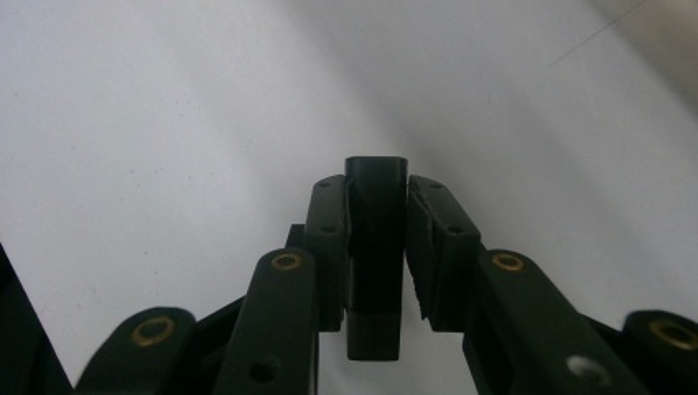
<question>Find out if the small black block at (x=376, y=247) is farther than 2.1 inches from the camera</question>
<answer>Yes</answer>
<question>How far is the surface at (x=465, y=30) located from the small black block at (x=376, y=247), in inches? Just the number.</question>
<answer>4.1</answer>
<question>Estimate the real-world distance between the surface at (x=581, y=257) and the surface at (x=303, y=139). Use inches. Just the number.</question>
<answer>4.4</answer>
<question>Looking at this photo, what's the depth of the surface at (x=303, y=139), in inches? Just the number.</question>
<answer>5.4</answer>
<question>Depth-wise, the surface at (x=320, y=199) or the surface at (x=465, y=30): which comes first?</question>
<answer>surface at (x=320, y=199)</answer>
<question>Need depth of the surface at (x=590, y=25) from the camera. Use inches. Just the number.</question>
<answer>5.8</answer>
